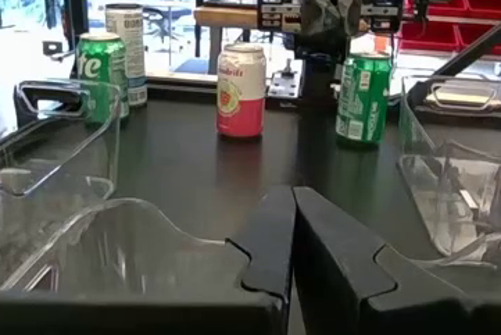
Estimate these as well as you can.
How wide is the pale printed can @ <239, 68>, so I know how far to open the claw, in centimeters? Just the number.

5.1

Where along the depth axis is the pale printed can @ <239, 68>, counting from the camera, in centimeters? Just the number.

49.2

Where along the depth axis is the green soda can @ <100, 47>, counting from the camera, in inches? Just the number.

21.4

